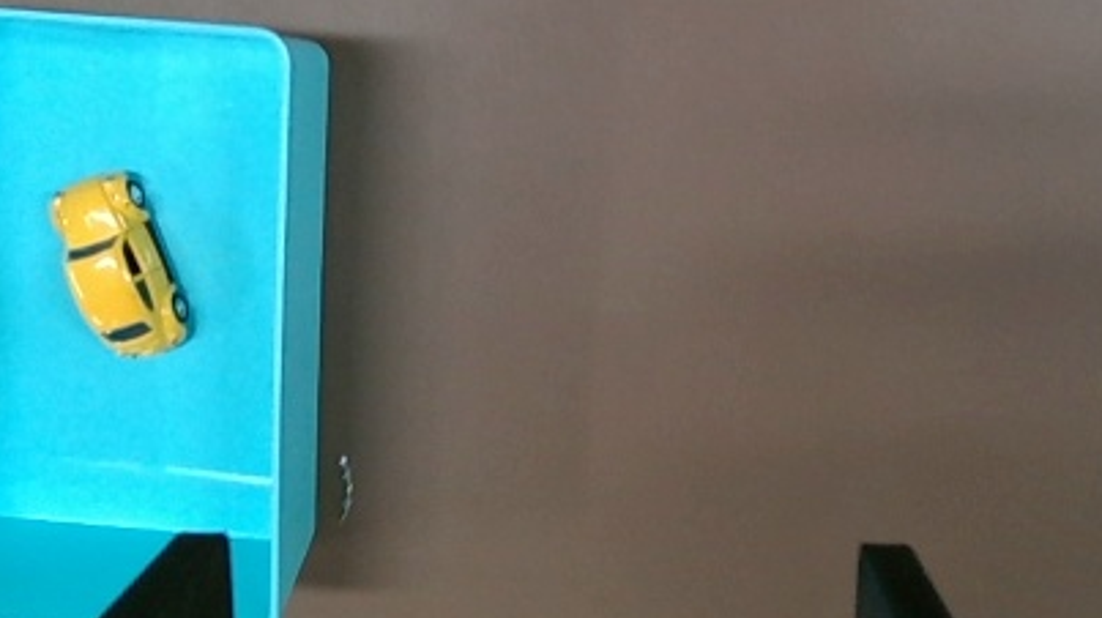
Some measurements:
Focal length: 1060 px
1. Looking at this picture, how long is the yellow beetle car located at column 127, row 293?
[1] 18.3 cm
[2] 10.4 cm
[2] 10.4 cm
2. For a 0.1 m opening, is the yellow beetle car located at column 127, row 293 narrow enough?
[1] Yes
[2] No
[1] Yes
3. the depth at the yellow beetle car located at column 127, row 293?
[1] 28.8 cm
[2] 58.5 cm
[2] 58.5 cm
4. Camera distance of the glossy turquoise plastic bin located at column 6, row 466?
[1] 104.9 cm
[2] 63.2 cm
[2] 63.2 cm
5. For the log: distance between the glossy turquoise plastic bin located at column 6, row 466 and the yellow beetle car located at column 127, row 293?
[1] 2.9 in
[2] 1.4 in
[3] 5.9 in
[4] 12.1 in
[3] 5.9 in
